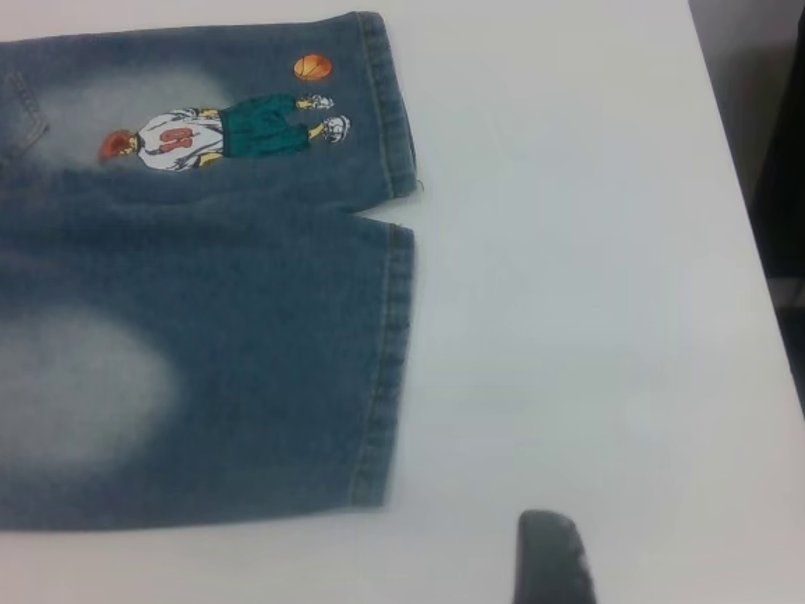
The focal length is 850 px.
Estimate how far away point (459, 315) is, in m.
0.492
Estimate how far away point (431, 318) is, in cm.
49.2
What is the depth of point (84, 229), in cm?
53.4
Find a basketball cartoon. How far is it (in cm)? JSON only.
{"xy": [314, 66], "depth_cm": 62.1}
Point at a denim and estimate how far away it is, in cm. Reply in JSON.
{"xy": [193, 306], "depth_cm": 50.3}
